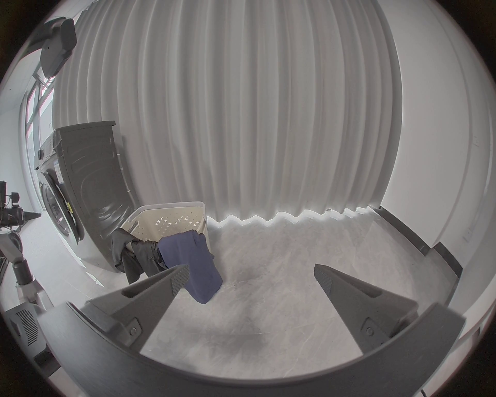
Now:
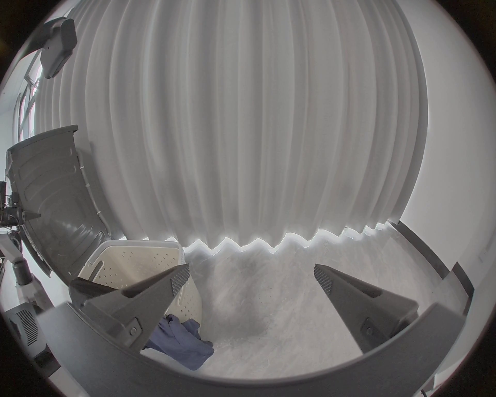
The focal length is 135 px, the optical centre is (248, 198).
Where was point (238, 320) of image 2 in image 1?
[239, 269]
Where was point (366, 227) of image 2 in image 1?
[347, 209]
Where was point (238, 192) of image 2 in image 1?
[240, 175]
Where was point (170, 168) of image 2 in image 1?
[191, 157]
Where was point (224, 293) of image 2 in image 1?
[229, 251]
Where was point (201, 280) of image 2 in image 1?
[211, 243]
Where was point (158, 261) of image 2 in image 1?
[183, 219]
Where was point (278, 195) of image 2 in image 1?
[269, 177]
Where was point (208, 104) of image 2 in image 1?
[220, 113]
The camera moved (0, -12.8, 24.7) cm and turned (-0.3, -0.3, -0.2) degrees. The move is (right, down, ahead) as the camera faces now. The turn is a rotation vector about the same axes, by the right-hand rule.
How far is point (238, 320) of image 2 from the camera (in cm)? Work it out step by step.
Same point in image 1: (239, 269)
Lens distortion: too large to triangulate
Estimated depth ≈ 44.3 cm
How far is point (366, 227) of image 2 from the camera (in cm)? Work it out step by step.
Same point in image 1: (347, 209)
Lens distortion: too large to triangulate
Estimated depth ≈ 86.4 cm
